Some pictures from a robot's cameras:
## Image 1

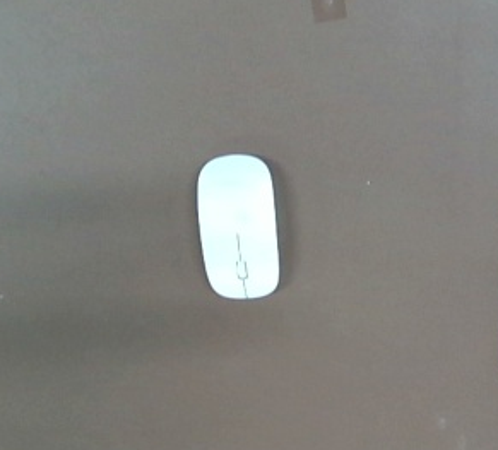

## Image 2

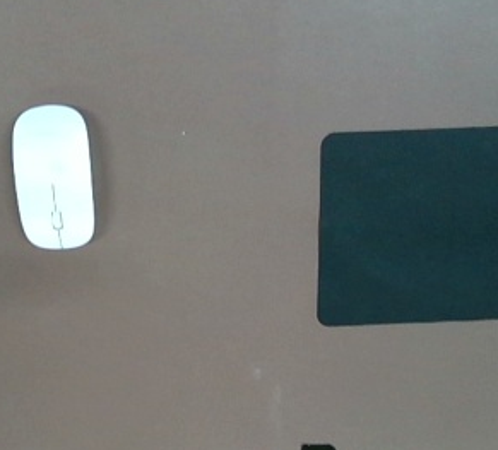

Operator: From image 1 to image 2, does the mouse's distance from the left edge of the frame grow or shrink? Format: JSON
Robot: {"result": "shrink"}
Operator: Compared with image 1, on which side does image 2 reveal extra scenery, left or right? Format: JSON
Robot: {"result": "right"}
